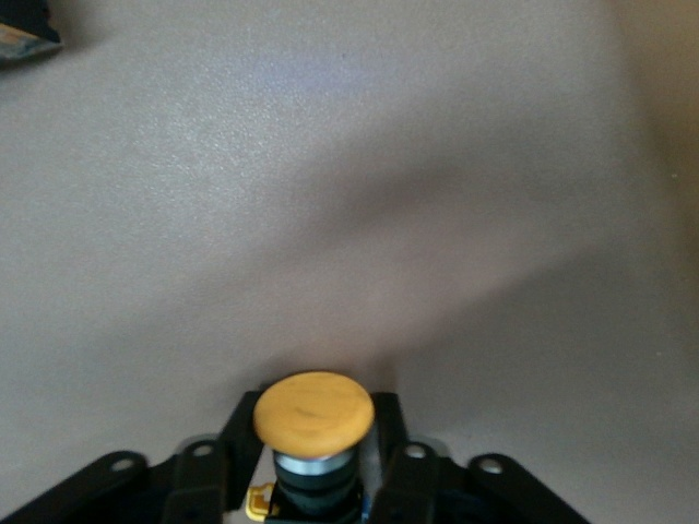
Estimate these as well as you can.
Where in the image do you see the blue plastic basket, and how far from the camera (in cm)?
This image doesn't seem to have a blue plastic basket in it.

